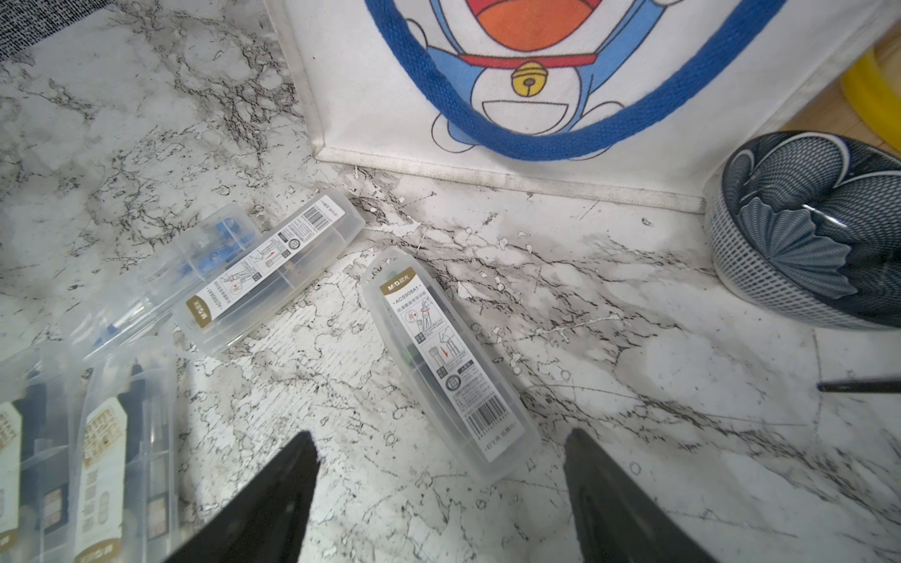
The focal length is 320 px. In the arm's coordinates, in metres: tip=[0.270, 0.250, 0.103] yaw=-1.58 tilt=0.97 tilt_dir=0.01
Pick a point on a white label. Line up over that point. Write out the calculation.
White label: pixel (480, 405)
Spot straight below the gripper: (446, 457)
Offset right in the picture ≈ 0.018 m
Offset up in the picture ≈ 0.023 m
Picture right, in the arm's axes = (cos(yaw), sin(yaw)) = (cos(-1.58), sin(-1.58)) = (-0.009, -1.000)
Picture up, in the arm's axes = (-sin(yaw), cos(yaw)) = (1.000, -0.009)
Move = offset right × picture right + offset up × picture up = 0.018 × (-0.009, -1.000) + 0.023 × (1.000, -0.009) = (0.023, -0.018) m
Target = tip + move = (0.270, 0.250) + (0.023, -0.018) = (0.293, 0.232) m
Distance to move = √(0.023² + (-0.018)²) = 0.029 m
Already lined up (within 0.02 m)? 0.029 ≥ 0.02, so no
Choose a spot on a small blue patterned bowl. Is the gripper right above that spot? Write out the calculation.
Small blue patterned bowl: pixel (805, 208)
Spot straight below the gripper: (446, 457)
Offset right in the picture ≈ 0.233 m
Offset up in the picture ≈ 0.133 m
Picture right, in the arm's axes = (cos(yaw), sin(yaw)) = (cos(-1.58), sin(-1.58)) = (-0.009, -1.000)
Picture up, in the arm's axes = (-sin(yaw), cos(yaw)) = (1.000, -0.009)
Move = offset right × picture right + offset up × picture up = 0.233 × (-0.009, -1.000) + 0.133 × (1.000, -0.009) = (0.131, -0.234) m
Target = tip + move = (0.270, 0.250) + (0.131, -0.234) = (0.401, 0.016) m
Distance to move = √(0.131² + (-0.234)²) = 0.268 m
Lined up (within 0.02 m)? 0.268 ≥ 0.02, so no
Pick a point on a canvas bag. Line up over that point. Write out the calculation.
Canvas bag: pixel (583, 98)
Spot straight below the gripper: (446, 457)
Offset right in the picture ≈ 0.080 m
Offset up in the picture ≈ 0.169 m
Picture right, in the arm's axes = (cos(yaw), sin(yaw)) = (cos(-1.58), sin(-1.58)) = (-0.009, -1.000)
Picture up, in the arm's axes = (-sin(yaw), cos(yaw)) = (1.000, -0.009)
Move = offset right × picture right + offset up × picture up = 0.080 × (-0.009, -1.000) + 0.169 × (1.000, -0.009) = (0.168, -0.082) m
Target = tip + move = (0.270, 0.250) + (0.168, -0.082) = (0.438, 0.168) m
Distance to move = √(0.168² + (-0.082)²) = 0.187 m
Already lined up (within 0.02 m)? 0.187 ≥ 0.02, so no
